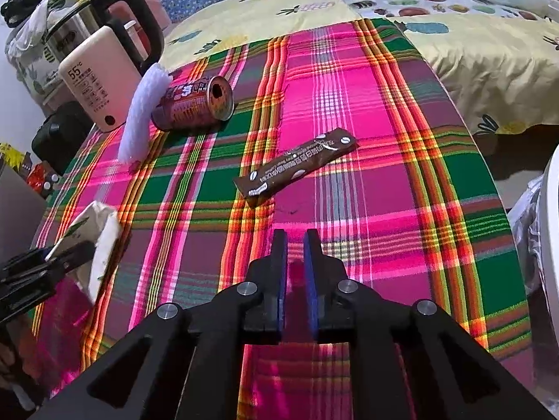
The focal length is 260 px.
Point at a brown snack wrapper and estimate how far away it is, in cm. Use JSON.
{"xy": [295, 162], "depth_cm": 18.3}
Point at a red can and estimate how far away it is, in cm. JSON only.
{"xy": [193, 103], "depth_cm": 22.2}
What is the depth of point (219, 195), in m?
0.193
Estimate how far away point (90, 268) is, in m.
0.163
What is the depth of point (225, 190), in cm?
19.4
